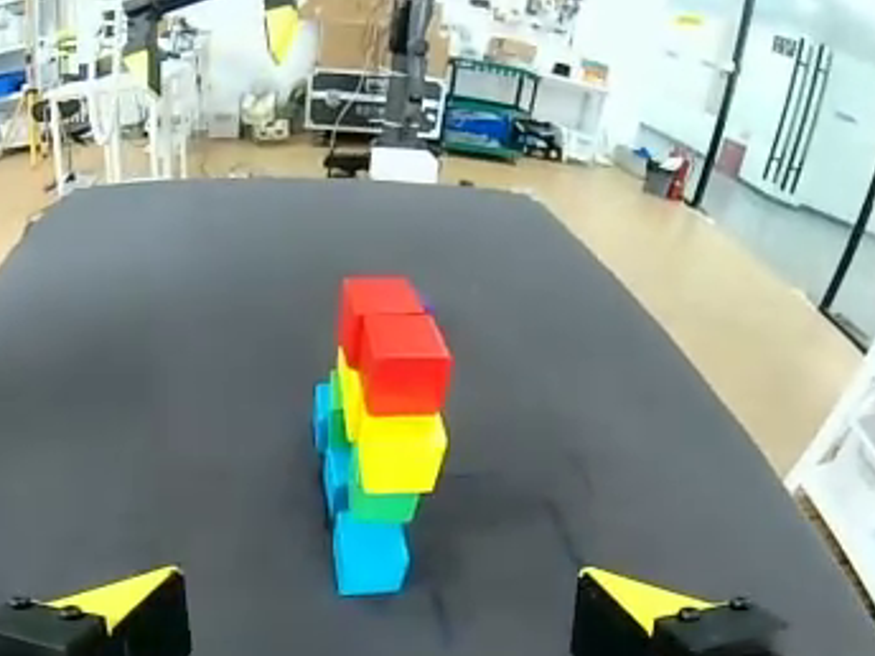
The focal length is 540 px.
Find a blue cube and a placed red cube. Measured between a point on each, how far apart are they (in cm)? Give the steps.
Blue cube: pixel (370, 553), depth ≈ 23.5 cm
Placed red cube: pixel (370, 293), depth ≈ 23.3 cm
Gap across the image ≈ 11.6 cm
Depth gap = 23.5 − 23.3 = 0.2 cm
Distance = √(gap across the image² + depth gap²) = √(11.6² + 0.2²) = 11.6 cm
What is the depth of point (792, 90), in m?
2.75
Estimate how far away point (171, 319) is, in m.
0.40
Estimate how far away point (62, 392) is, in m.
0.32
